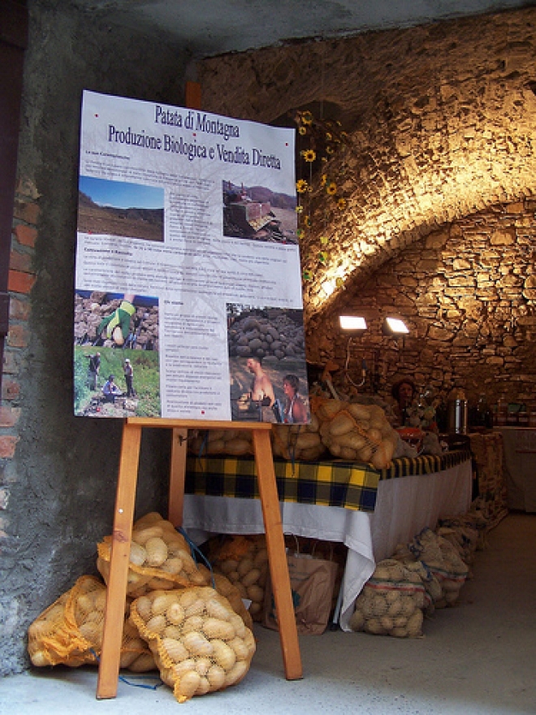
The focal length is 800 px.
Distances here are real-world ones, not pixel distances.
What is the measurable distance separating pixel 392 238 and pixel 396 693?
658 centimetres

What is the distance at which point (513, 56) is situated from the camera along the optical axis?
5.54 m

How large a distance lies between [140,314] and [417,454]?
2101mm

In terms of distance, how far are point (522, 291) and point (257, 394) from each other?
692 cm

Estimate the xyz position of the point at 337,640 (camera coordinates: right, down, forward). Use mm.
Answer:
(286, 1165, 3303)

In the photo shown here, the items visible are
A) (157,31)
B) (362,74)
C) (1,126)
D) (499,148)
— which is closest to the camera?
(1,126)

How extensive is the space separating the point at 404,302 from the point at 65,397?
693cm

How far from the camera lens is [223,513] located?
363 cm

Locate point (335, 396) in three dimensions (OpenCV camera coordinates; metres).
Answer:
(0.36, 0.20, 4.25)

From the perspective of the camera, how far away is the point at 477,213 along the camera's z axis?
29.6 feet

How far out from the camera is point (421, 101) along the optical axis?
616cm

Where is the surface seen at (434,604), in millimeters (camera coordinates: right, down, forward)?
(820, 1216, 3943)

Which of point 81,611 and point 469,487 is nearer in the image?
point 81,611

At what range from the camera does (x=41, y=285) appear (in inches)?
108

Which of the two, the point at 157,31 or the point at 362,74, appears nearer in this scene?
the point at 157,31

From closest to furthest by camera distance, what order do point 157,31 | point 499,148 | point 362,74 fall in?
point 157,31 < point 362,74 < point 499,148

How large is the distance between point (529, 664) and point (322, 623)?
860mm

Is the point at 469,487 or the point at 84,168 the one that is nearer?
the point at 84,168

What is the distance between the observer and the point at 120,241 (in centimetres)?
263

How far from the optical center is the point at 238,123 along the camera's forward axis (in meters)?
2.90

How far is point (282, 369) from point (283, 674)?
106cm

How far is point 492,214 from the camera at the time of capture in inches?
353

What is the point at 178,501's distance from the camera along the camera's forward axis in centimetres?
320
